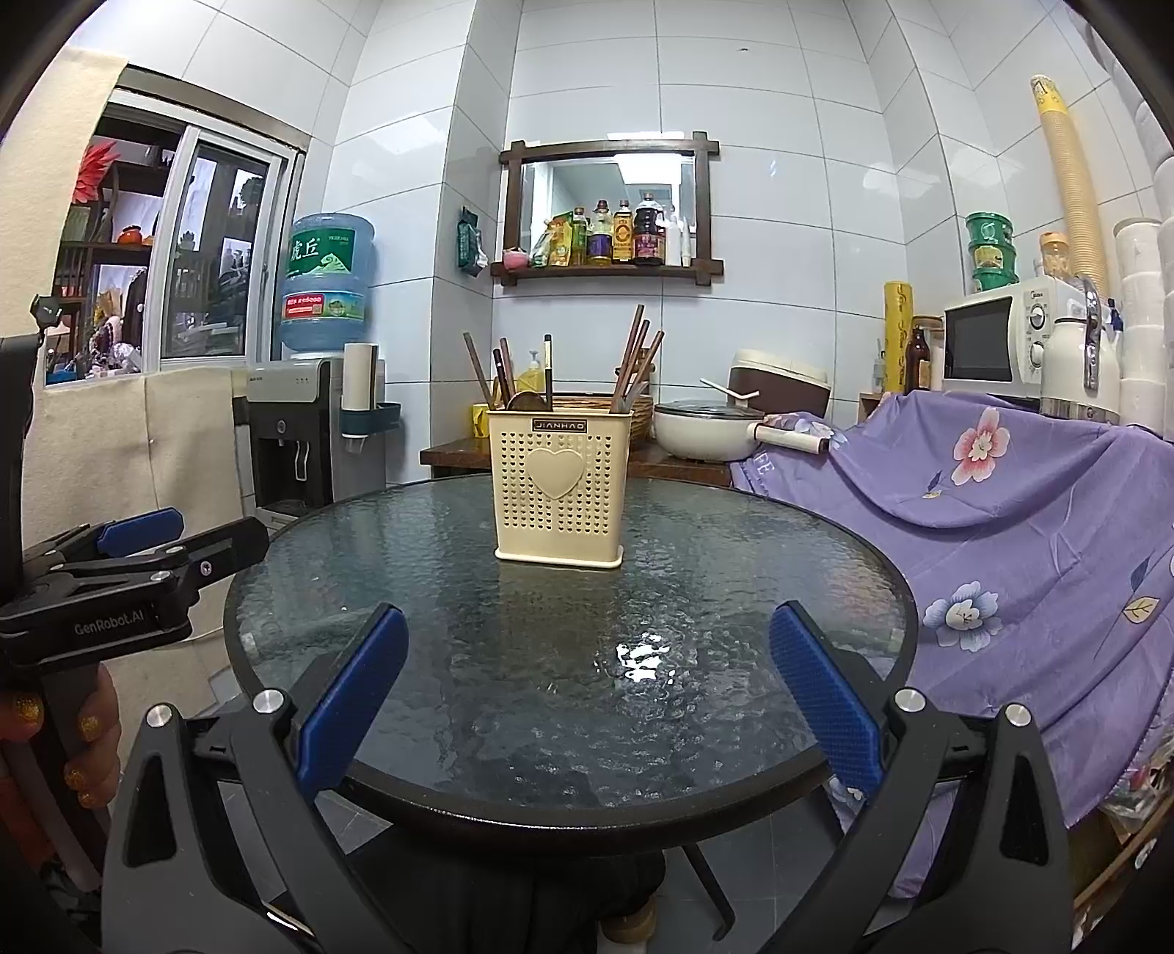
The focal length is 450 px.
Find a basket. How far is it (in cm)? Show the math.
Location: (560, 468)
Opposite edges: (549, 563), (560, 412)
Span in the image = sqrt((560 - 549)^2 + (563 - 412)^2) = 151 px
Real span ≈ 15.6 cm
Distance from the camera = focal length * real span / span in the image = 450 * 15.6 / 151 = 46.5 cm
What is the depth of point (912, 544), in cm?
64.8
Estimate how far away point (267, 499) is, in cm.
106.7
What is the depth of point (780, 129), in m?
1.16
